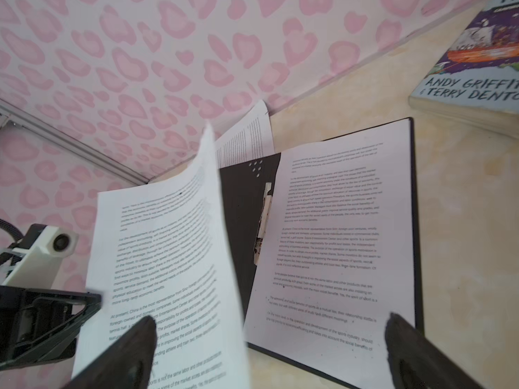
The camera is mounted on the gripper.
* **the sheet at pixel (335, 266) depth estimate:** 11.5 inches
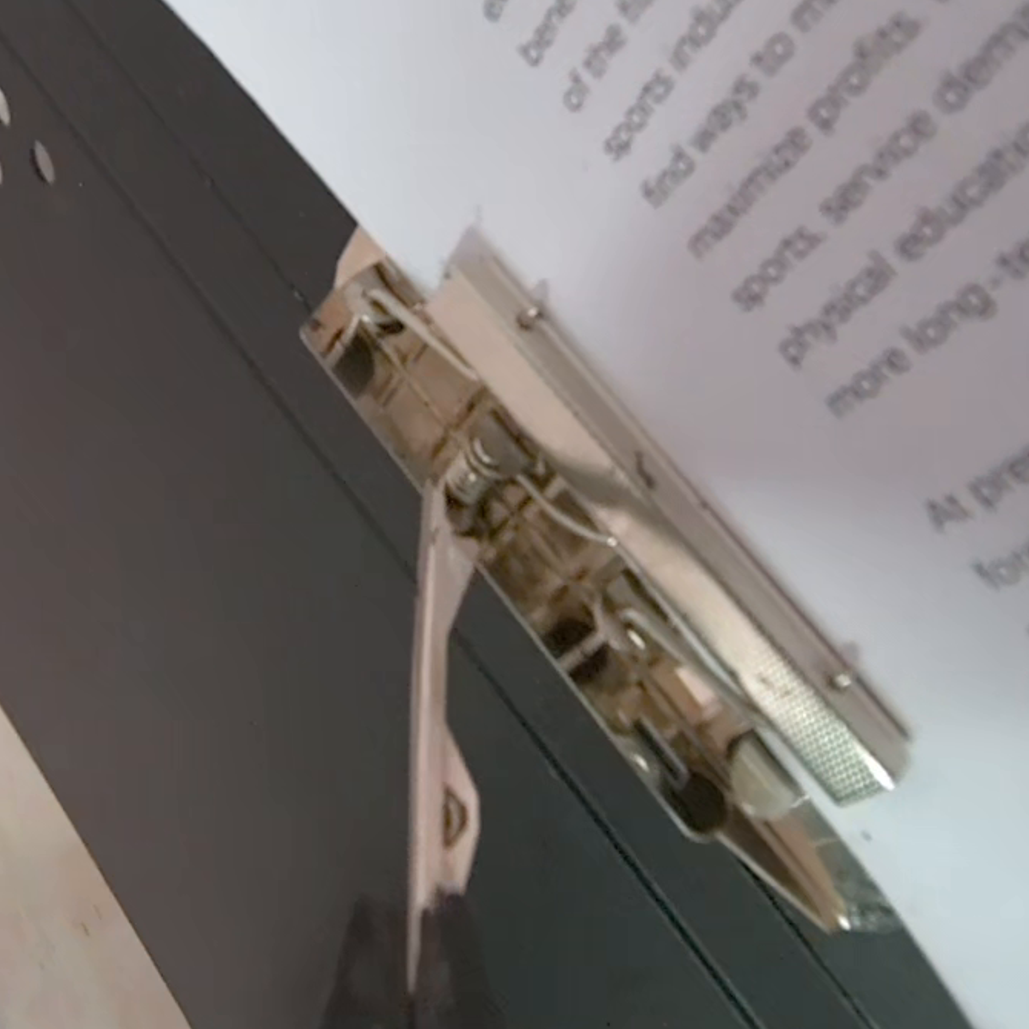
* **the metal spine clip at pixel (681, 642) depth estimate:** 5.0 inches
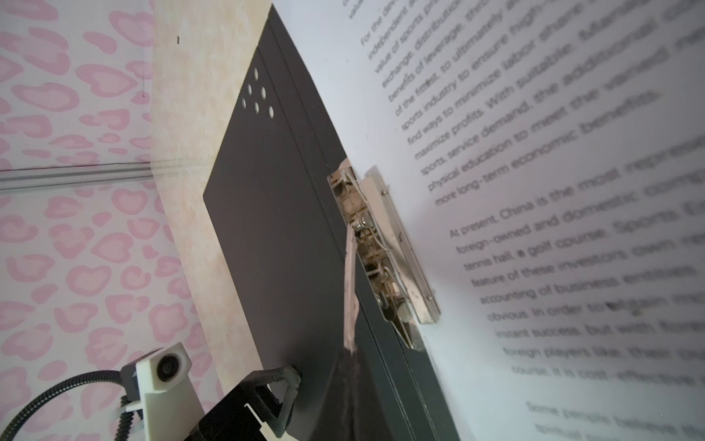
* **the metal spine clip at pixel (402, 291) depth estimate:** 4.8 inches
